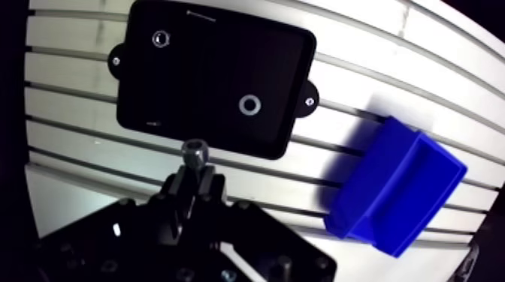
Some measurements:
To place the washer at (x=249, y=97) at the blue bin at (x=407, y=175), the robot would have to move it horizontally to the right in the image.
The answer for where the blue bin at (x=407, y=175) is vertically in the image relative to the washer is down.
